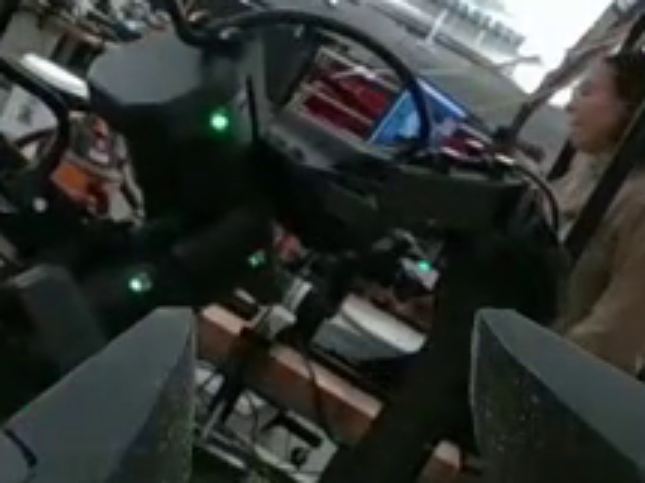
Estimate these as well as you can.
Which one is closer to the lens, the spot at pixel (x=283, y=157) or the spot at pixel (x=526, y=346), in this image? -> The spot at pixel (x=526, y=346).
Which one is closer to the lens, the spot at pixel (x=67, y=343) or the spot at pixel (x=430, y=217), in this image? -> The spot at pixel (x=67, y=343).
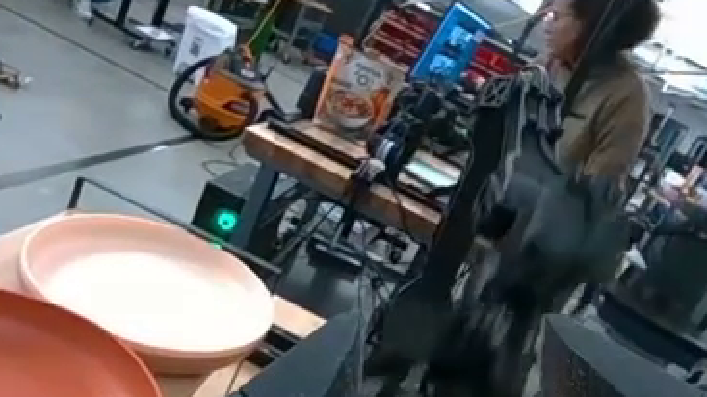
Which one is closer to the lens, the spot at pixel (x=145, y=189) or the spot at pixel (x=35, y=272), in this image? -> The spot at pixel (x=35, y=272).
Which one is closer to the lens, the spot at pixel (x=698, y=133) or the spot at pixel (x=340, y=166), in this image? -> The spot at pixel (x=340, y=166).
